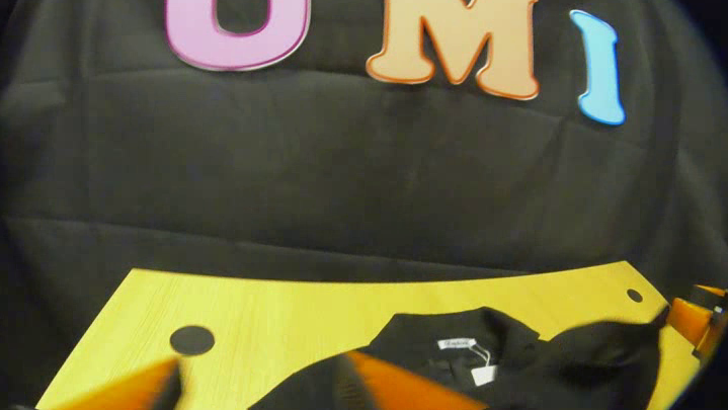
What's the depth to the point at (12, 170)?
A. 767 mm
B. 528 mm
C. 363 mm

C

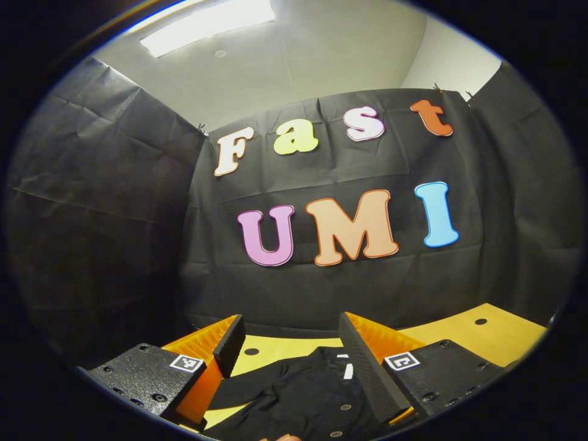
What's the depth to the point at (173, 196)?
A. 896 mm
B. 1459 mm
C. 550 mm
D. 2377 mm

A

